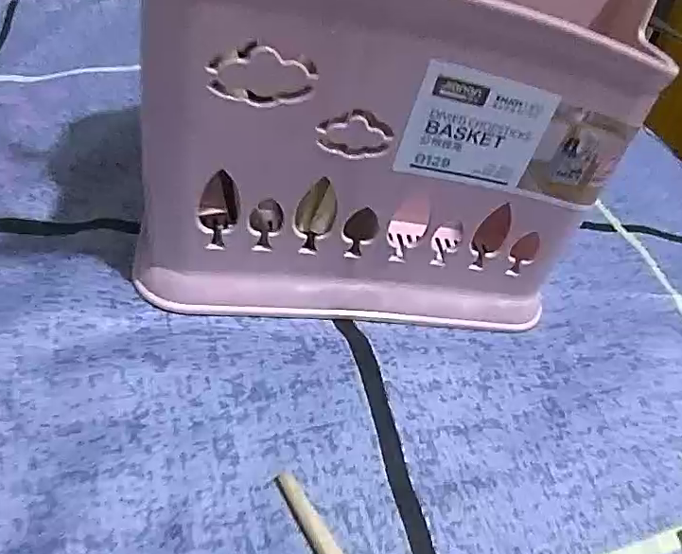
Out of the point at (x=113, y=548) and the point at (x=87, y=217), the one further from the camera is the point at (x=87, y=217).
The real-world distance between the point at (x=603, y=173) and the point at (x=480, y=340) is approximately 70 mm.
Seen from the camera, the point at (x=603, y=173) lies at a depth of 166 mm.
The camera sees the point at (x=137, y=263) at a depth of 184 mm.
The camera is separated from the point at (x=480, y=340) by 193 mm.
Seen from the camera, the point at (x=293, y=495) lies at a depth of 135 mm.
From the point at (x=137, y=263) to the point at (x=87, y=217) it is 36 mm.
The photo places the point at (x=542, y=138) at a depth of 155 mm.
